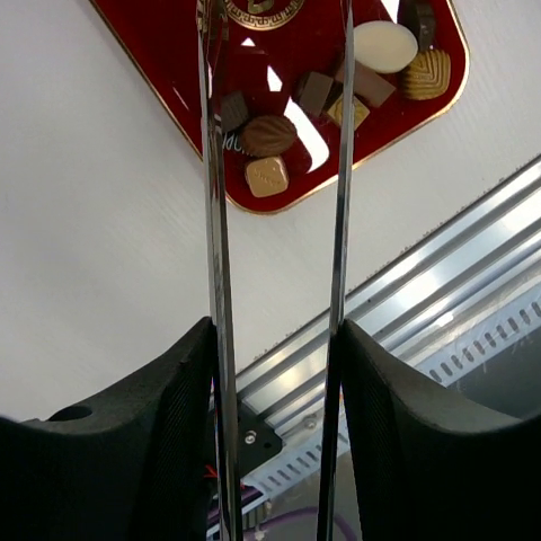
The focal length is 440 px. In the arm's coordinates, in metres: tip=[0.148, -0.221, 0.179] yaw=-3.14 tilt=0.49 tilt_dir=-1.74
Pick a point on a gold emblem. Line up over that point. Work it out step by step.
Gold emblem: pixel (256, 19)
Where the gripper would land: (257, 214)
Offset right in the picture ≈ 0.002 m
Offset up in the picture ≈ 0.112 m
Picture right, in the arm's axes = (cos(yaw), sin(yaw)) = (cos(-3.14), sin(-3.14)) = (-1.000, -0.002)
Picture up, in the arm's axes = (-sin(yaw), cos(yaw)) = (0.002, -1.000)
Move = offset right * picture right + offset up * picture up = 0.002 * (-1.000, -0.002) + 0.112 * (0.002, -1.000) = (-0.002, -0.112) m
New position = tip + move = (0.148, -0.221) + (-0.002, -0.112) = (0.146, -0.333) m
Distance to move = sqrt((-0.002)^2 + (-0.112)^2) = 0.112 m
Lined up already (within 0.02 m)? 0.112 >= 0.02, so no
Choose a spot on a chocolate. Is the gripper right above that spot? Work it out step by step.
Chocolate: pixel (266, 175)
Where the gripper would land: (257, 214)
Offset right in the picture ≈ 0.007 m
Offset up in the picture ≈ 0.024 m
Picture right, in the arm's axes = (cos(yaw), sin(yaw)) = (cos(-3.14), sin(-3.14)) = (-1.000, -0.002)
Picture up, in the arm's axes = (-sin(yaw), cos(yaw)) = (0.002, -1.000)
Move = offset right * picture right + offset up * picture up = 0.007 * (-1.000, -0.002) + 0.024 * (0.002, -1.000) = (-0.007, -0.024) m
New position = tip + move = (0.148, -0.221) + (-0.007, -0.024) = (0.141, -0.245) m
Distance to move = sqrt((-0.007)^2 + (-0.024)^2) = 0.025 m
Lined up (within 0.02 m)? 0.025 >= 0.02, so no
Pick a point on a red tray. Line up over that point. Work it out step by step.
Red tray: pixel (156, 30)
Where the gripper would land: (257, 214)
Offset right in the picture ≈ -0.055 m
Offset up in the picture ≈ 0.106 m
Picture right, in the arm's axes = (cos(yaw), sin(yaw)) = (cos(-3.14), sin(-3.14)) = (-1.000, -0.002)
Picture up, in the arm's axes = (-sin(yaw), cos(yaw)) = (0.002, -1.000)
Move = offset right * picture right + offset up * picture up = -0.055 * (-1.000, -0.002) + 0.106 * (0.002, -1.000) = (0.055, -0.106) m
New position = tip + move = (0.148, -0.221) + (0.055, -0.106) = (0.203, -0.327) m
Distance to move = sqrt(0.055^2 + (-0.106)^2) = 0.119 m
Lined up already (within 0.02 m)? 0.119 >= 0.02, so no
